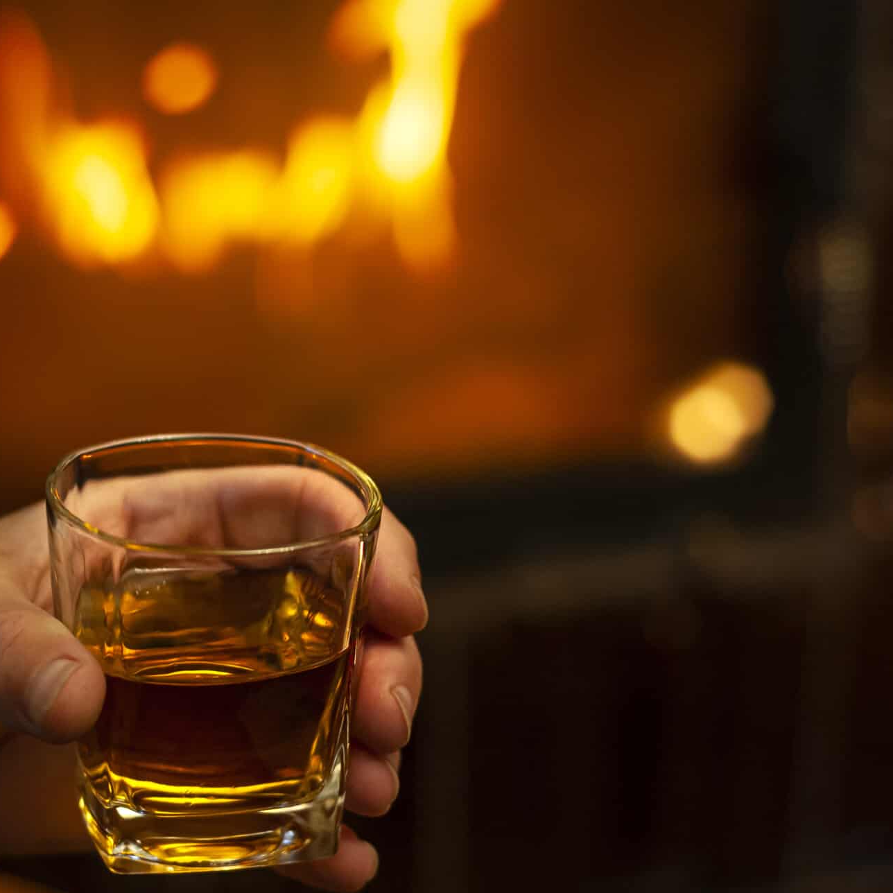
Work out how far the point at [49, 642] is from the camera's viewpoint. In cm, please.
Depth: 58.8 cm.
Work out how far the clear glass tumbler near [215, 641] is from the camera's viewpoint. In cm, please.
Depth: 59.7 cm.
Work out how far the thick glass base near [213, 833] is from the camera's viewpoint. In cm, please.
Depth: 60.3 cm.
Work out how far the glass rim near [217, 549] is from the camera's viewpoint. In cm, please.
Depth: 59.4 cm.
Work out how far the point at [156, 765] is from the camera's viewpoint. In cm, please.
Depth: 59.4 cm.
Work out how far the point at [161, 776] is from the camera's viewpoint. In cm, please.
Depth: 59.6 cm.
